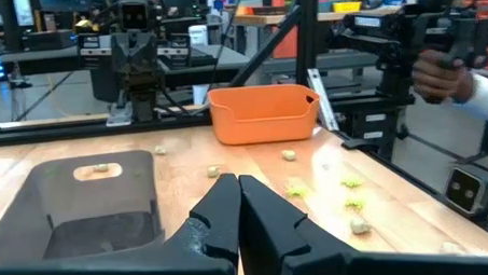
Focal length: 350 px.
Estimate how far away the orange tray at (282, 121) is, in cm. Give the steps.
Real size ≈ 19.3 cm
Edges: (213, 117), (317, 110)
Size in the image = √((317 - 213)² + (117 - 110)²) = 104 px
Distance = focal length · real size / size in the image = 350 · 19.3 / 104 = 65.0 cm
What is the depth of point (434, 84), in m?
0.53
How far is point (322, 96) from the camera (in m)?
0.75
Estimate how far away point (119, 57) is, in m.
0.56
